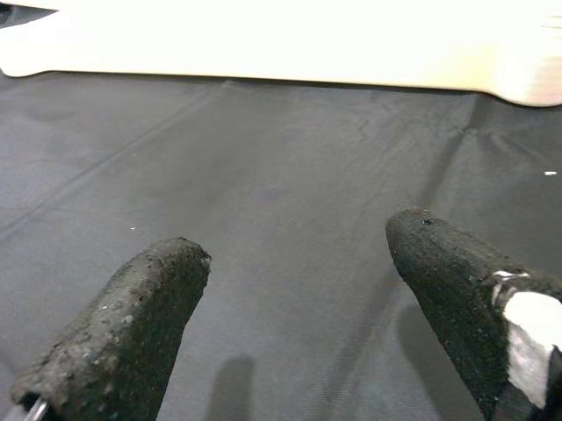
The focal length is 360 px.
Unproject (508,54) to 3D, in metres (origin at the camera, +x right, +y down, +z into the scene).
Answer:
(0.163, -0.113, 0.258)

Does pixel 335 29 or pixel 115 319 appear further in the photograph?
pixel 335 29

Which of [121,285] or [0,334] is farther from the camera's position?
[0,334]

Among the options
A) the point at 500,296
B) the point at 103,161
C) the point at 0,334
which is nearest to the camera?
the point at 500,296

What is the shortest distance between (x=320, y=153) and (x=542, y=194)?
132mm

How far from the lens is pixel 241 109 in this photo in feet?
1.016

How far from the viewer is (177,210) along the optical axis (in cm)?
22.7

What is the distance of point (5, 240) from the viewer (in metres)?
0.226

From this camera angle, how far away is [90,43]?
1.227 ft

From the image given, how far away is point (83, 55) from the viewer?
38.4 cm

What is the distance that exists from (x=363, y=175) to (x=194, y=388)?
0.500 ft

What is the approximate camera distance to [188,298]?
88 mm

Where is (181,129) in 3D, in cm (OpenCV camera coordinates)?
(-8.6, -6.8, 29.9)

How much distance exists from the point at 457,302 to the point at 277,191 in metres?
0.163

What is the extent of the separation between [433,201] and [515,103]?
12.6cm

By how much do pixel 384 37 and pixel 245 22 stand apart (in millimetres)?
123

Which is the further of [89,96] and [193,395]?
[89,96]

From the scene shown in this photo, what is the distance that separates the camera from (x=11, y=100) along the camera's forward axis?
0.377 m

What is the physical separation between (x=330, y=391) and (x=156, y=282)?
9.5 centimetres

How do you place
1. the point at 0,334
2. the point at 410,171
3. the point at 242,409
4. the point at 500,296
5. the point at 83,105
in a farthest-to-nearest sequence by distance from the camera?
1. the point at 83,105
2. the point at 410,171
3. the point at 0,334
4. the point at 242,409
5. the point at 500,296

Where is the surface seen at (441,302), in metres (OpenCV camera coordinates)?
(0.034, 0.020, 0.077)

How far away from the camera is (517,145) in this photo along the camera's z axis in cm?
22.2

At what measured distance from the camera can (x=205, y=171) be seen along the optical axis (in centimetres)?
25.3
